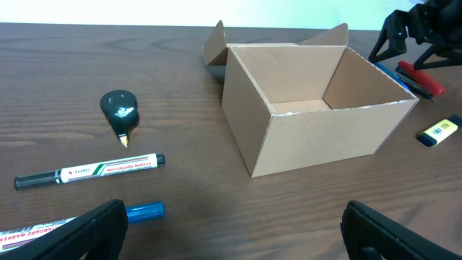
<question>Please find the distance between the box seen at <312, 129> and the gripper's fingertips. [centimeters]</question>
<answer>Around 17.3 centimeters.</answer>
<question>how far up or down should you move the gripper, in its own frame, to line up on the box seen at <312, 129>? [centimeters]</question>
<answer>Down by 3.4 centimeters.</answer>
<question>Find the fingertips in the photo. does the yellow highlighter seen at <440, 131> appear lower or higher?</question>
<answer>Higher.</answer>
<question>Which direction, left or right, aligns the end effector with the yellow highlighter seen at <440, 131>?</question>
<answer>Right.</answer>
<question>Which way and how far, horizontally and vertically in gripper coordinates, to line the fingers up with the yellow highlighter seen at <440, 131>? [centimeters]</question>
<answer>Right by 33.4 centimeters and down by 9.3 centimeters.</answer>
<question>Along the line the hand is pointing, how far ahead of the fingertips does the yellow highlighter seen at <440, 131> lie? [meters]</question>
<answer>Around 0.264 meters.</answer>
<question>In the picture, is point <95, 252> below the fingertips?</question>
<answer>Yes.</answer>
